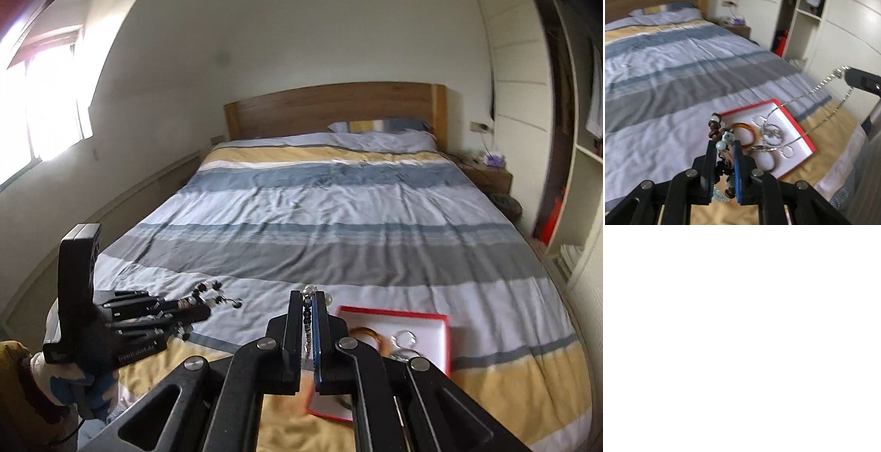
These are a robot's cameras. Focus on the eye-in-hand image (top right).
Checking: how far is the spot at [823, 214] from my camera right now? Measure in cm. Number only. 5.0
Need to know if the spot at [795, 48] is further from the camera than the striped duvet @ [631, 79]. Yes.
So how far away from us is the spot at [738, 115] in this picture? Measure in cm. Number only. 40.7
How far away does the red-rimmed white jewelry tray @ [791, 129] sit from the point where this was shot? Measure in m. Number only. 0.423
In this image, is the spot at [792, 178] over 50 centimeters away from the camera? No.
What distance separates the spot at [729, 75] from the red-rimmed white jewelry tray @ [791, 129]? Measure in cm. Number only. 31.1
